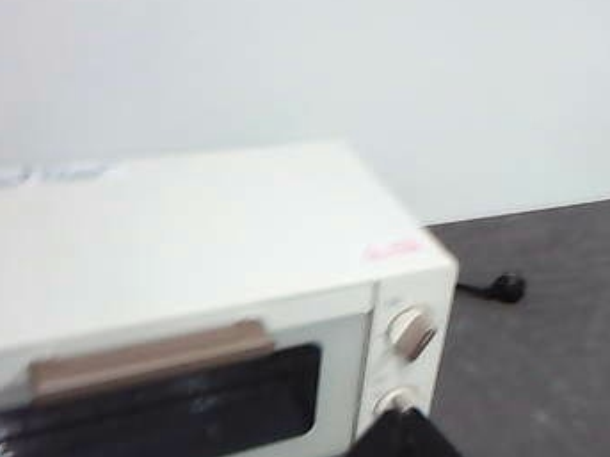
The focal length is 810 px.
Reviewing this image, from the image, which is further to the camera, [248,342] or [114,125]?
[114,125]

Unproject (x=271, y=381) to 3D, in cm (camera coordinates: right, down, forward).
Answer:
(-2.3, 10.4, 55.1)

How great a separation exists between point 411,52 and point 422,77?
0.04 m

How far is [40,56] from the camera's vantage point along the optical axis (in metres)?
0.75

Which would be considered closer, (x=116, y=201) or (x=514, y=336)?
(x=116, y=201)

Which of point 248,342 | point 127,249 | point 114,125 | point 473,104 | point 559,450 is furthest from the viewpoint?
point 473,104

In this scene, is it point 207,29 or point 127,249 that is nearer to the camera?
point 127,249

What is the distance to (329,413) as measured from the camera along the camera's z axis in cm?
58.7

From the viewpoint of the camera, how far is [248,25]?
79.5cm

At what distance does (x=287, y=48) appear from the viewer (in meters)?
0.82

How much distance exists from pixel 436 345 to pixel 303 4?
0.39m

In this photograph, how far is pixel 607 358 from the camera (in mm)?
789

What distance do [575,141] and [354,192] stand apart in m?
0.51

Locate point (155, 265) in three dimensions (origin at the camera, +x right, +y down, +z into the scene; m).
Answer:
(-0.093, 0.024, 0.524)

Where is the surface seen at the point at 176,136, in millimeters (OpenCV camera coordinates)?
(-126, -91, 833)

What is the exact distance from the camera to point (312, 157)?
2.196 ft

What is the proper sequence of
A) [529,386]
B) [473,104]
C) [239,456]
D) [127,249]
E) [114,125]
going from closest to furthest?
[127,249] → [239,456] → [529,386] → [114,125] → [473,104]

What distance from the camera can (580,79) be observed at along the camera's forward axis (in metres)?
0.97

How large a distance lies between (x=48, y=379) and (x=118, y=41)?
0.40 metres

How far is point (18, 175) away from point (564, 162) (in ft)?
2.26

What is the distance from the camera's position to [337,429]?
60.0 cm

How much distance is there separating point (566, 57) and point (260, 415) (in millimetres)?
606

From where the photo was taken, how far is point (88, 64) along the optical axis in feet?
2.52
